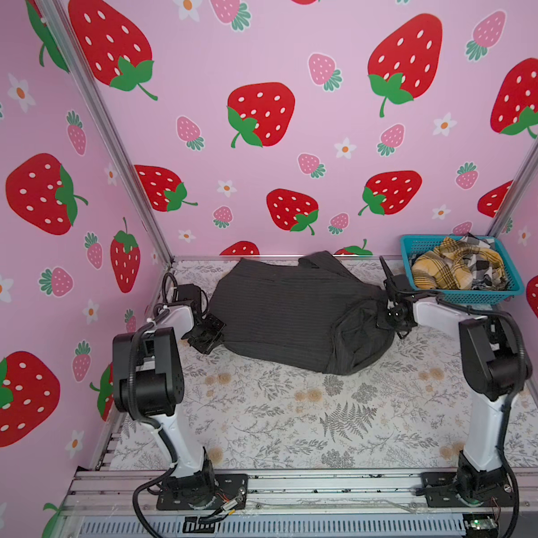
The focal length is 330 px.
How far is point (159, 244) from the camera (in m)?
1.186
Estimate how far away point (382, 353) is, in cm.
95.1
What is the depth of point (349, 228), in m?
1.173
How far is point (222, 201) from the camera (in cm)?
108.7
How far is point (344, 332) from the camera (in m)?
1.009
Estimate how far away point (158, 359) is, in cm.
51.9
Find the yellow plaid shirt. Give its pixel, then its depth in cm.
(447, 266), 107.1 cm
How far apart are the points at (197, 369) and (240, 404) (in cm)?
17.2
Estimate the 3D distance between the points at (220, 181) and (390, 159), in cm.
52.6
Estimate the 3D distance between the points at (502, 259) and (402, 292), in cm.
49.7
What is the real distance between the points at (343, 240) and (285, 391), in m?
0.580
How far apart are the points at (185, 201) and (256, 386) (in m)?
0.641
